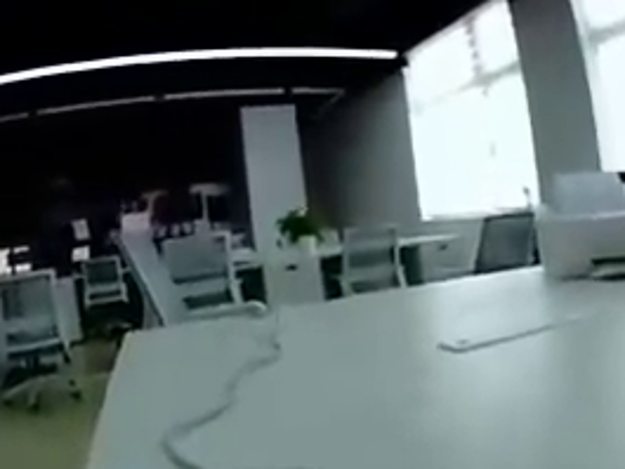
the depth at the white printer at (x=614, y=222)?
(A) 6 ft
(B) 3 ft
B
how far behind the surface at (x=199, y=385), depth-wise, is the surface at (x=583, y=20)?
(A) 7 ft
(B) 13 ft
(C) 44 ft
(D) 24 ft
A
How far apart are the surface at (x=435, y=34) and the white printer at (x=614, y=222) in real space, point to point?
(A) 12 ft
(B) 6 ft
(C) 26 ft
A
